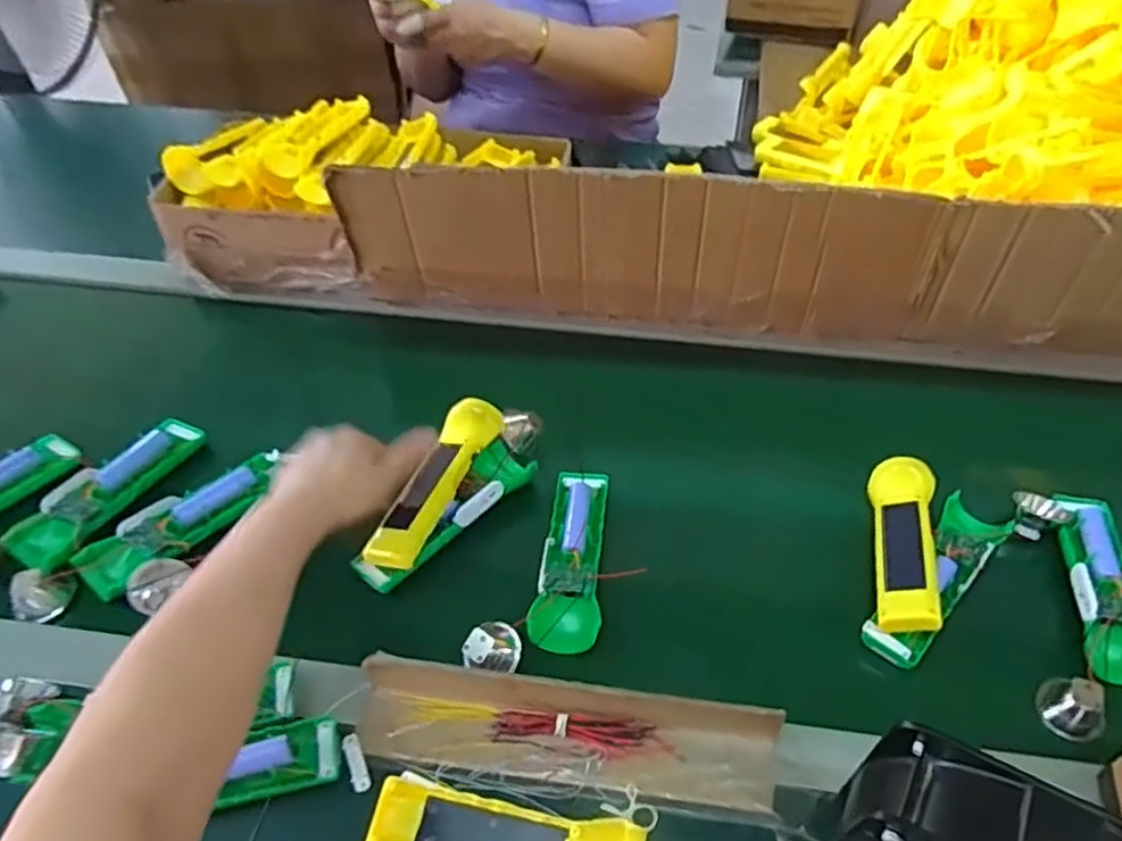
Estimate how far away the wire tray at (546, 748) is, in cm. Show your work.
Edges: (359, 707), (775, 770)
Physical size ≈ 27.4 cm
Apparent size = sqrt((775 - 359)^2 + (770 - 707)^2) = 421 px
Focal length ≈ 730 px
Distance = focal length * physical size / apparent size = 730 * 27.4 / 421 = 47.5 cm
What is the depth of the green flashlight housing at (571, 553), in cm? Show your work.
Edges: (571, 473), (562, 655)
Physical size ≈ 14.1 cm
Apparent size = sqrt((571 - 562)^2 + (655 - 473)^2) = 182 px
Distance = focal length * physical size / apparent size = 730 * 14.1 / 182 = 56.6 cm
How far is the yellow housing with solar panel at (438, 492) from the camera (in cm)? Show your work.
Edges: (487, 401), (382, 568)
Physical size ≈ 16.1 cm
Apparent size = sqrt((487 - 382)^2 + (568 - 401)^2) = 197 px
Distance = focal length * physical size / apparent size = 730 * 16.1 / 197 = 59.7 cm
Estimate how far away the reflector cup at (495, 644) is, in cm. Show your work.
Edges: (461, 648), (522, 648)
Physical size ≈ 4.3 cm
Apparent size = 522 - 461 = 61 px
Distance = focal length * physical size / apparent size = 730 * 4.3 / 61 = 51.5 cm
